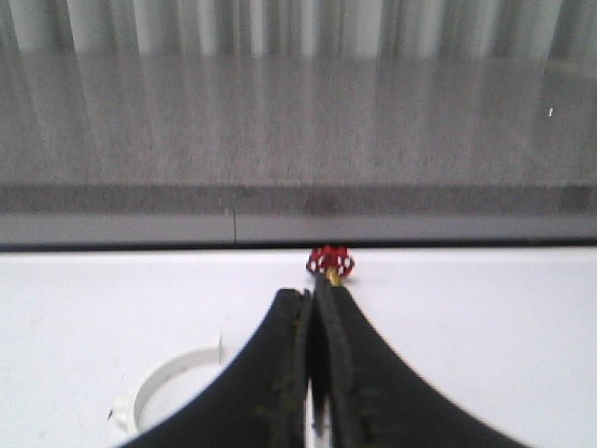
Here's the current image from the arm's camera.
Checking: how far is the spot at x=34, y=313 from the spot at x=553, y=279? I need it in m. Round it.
0.55 m
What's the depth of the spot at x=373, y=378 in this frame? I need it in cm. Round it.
8 cm
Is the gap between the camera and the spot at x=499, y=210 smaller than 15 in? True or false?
false
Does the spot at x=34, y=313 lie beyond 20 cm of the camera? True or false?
true
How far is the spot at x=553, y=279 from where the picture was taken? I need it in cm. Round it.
58 cm
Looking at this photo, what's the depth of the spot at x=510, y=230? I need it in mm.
626 mm
